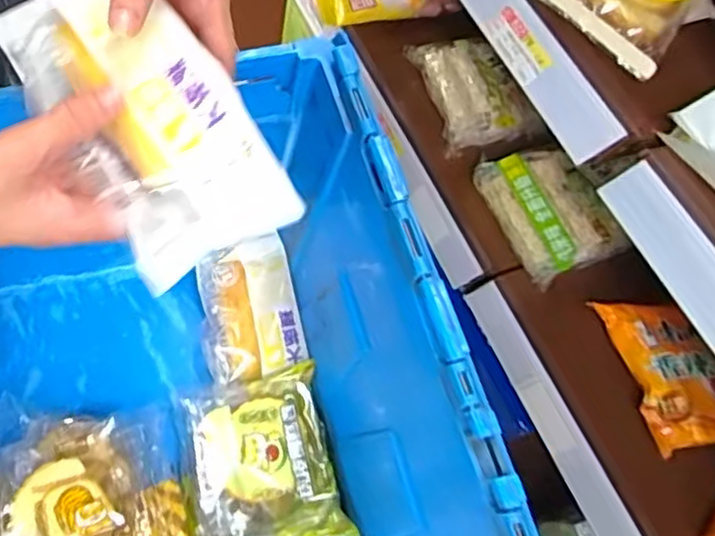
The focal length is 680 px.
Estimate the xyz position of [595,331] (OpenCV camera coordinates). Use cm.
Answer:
(22.9, 5.6, 78.2)

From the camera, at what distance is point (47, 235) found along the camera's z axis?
324 millimetres

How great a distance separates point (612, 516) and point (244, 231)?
0.55 metres

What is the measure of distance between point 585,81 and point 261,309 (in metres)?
0.33

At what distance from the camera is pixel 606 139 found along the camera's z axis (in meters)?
0.55

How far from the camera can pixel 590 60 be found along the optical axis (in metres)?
0.56

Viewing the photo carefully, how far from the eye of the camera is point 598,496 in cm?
75.1

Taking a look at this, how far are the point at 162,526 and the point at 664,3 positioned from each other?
0.56 metres

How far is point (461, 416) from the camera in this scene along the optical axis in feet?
1.35

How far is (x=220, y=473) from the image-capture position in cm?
57.8

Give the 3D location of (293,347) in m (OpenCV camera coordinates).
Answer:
(-0.064, 0.070, 0.637)

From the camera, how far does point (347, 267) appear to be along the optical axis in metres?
0.53

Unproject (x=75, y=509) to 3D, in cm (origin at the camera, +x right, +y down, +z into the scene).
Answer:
(-23.0, 19.4, 54.6)

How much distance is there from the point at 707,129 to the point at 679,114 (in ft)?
0.07

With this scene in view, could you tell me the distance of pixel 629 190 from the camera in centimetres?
54.2

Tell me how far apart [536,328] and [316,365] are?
0.26m

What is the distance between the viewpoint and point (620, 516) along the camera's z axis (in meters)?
0.74
